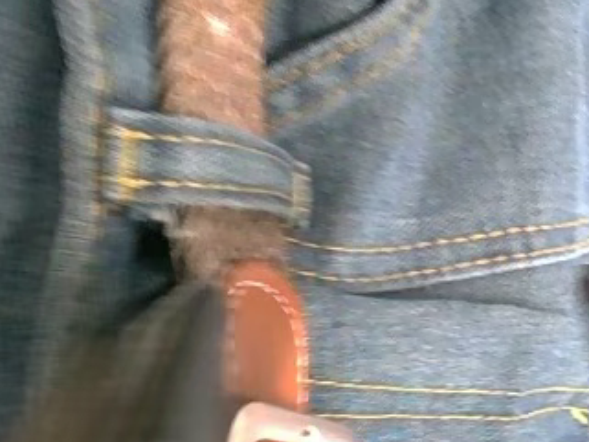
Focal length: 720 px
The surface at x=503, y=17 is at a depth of 17.5 cm.
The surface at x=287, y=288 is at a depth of 11.4 cm.
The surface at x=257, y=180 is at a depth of 11.4 cm.
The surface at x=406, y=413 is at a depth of 14.4 cm.
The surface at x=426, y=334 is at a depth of 15.0 cm.
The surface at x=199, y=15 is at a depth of 11.3 cm.
